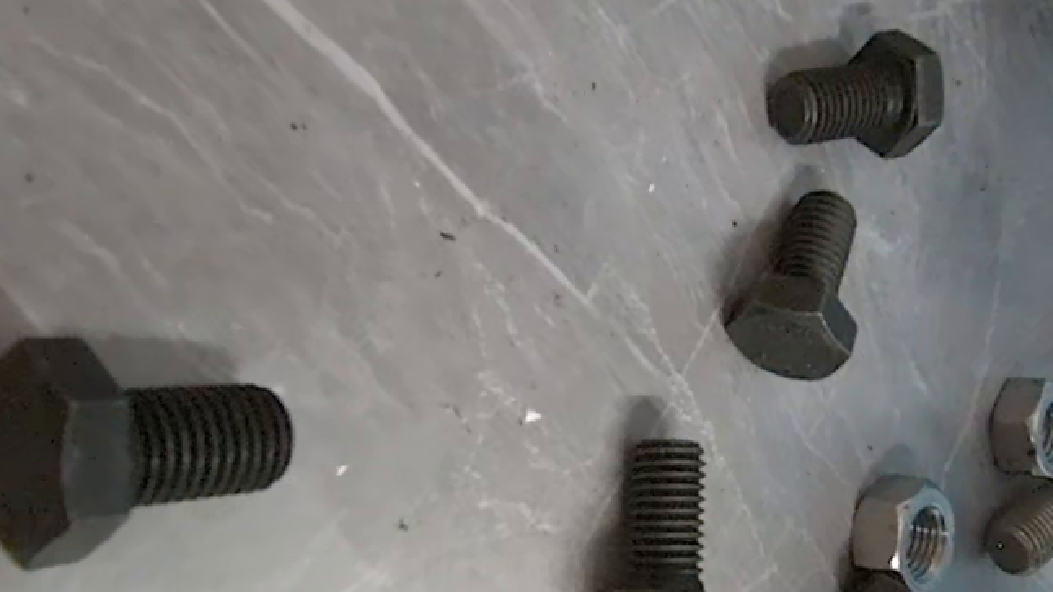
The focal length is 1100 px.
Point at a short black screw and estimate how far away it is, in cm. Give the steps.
Location: (877, 100)
Endpoints: (788, 141), (940, 71)
Apparent size = sqrt((940 - 788)^2 + (141 - 71)^2) = 167 px
Actual size ≈ 3.5 cm
Depth = focal length * actual size / apparent size = 1100 * 3.5 / 167 = 23.1 cm
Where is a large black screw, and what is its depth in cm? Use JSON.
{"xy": [85, 447], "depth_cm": 11.8}
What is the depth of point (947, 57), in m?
0.266
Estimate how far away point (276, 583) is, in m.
0.158
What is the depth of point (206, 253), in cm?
14.8
